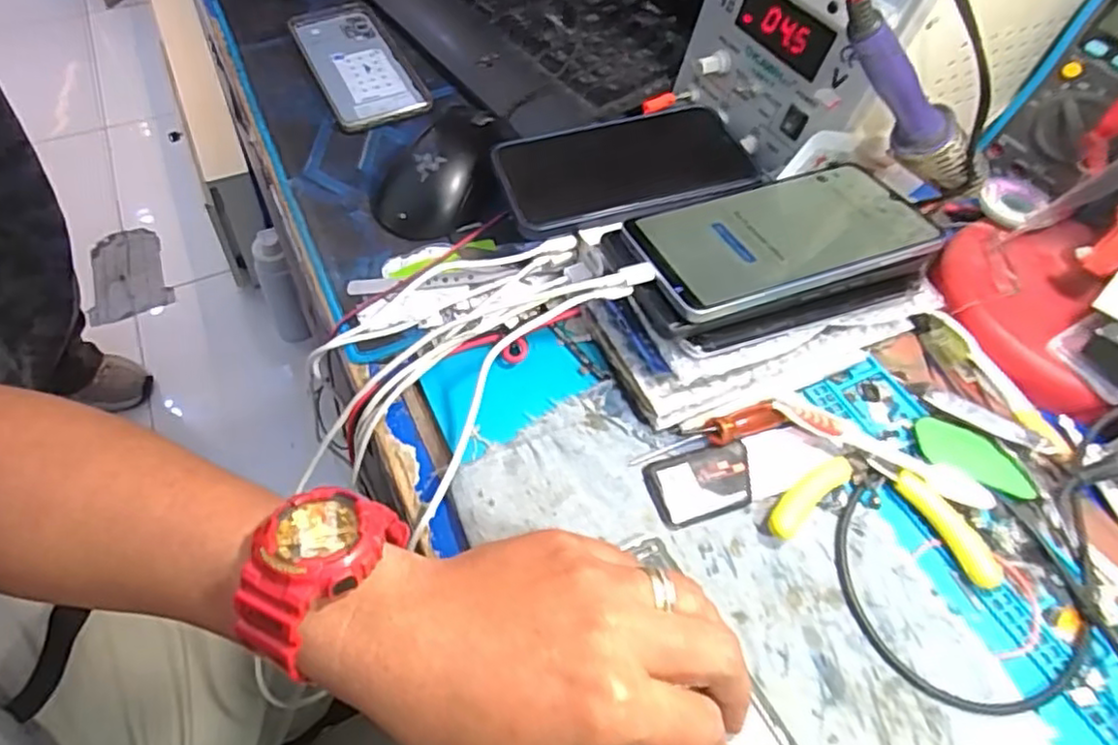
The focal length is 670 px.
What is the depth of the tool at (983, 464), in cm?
34.2
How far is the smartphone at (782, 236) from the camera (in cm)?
37.0
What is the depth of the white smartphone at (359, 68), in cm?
56.7
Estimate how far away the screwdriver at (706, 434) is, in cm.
34.9
